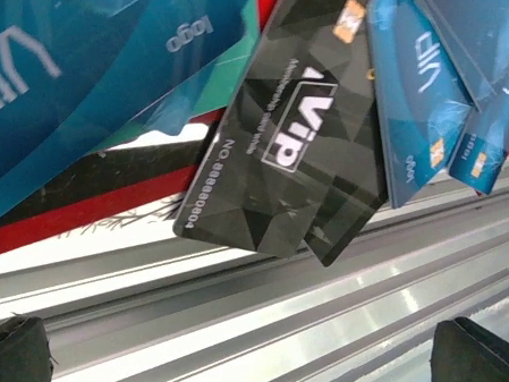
If I poke the right side of the blue VIP card at column 420, row 91, as seen in the image, does it move closer to the black VIP card at column 289, row 181?
A: yes
B: no

A

If the black VIP card at column 289, row 181 slides right in the image, does the sideways gap between it and the blue VIP card at column 420, row 91 get smaller?
A: yes
B: no

A

